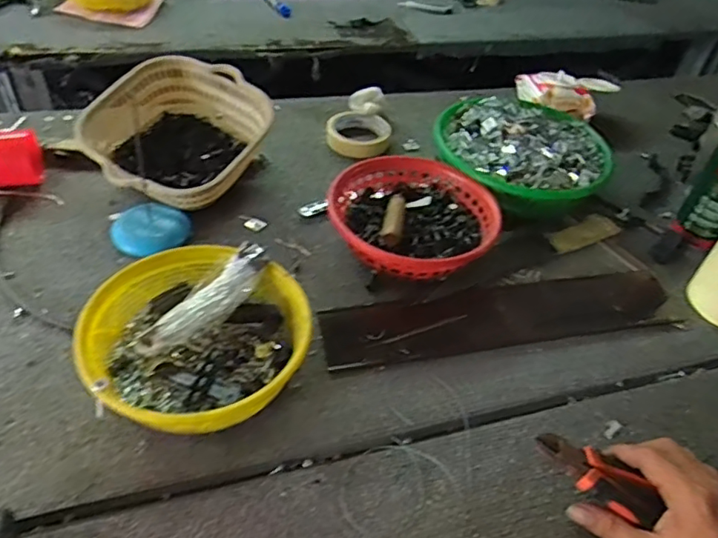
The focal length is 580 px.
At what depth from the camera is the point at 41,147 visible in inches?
30.13

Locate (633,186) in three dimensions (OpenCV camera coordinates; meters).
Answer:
(0.401, -0.121, 0.846)

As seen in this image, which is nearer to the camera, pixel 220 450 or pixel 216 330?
pixel 220 450

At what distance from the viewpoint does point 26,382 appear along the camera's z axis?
1.722ft

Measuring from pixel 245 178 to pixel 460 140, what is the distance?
298 mm

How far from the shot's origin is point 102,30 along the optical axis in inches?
55.00

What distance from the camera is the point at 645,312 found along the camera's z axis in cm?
66.3

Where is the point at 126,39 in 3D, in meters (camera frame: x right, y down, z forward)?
(-0.550, -0.543, 1.365)

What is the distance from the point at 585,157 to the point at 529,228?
12.2cm

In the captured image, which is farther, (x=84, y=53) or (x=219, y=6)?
(x=219, y=6)

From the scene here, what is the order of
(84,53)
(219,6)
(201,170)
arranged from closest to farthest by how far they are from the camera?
1. (201,170)
2. (84,53)
3. (219,6)

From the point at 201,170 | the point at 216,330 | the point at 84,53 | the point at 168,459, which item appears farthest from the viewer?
the point at 84,53

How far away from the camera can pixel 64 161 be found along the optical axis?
2.552 feet

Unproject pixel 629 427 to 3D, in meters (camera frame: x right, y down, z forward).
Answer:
(0.258, 0.152, 0.551)

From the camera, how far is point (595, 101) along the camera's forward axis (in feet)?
3.128

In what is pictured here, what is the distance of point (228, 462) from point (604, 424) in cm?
35.0

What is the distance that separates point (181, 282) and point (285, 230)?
0.166 meters

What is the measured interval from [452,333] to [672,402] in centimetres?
22.7

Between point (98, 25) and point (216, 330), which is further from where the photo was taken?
point (98, 25)

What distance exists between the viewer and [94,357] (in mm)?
483

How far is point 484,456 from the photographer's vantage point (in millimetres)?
515

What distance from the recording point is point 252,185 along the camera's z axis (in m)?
0.789

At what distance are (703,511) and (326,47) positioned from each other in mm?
1305
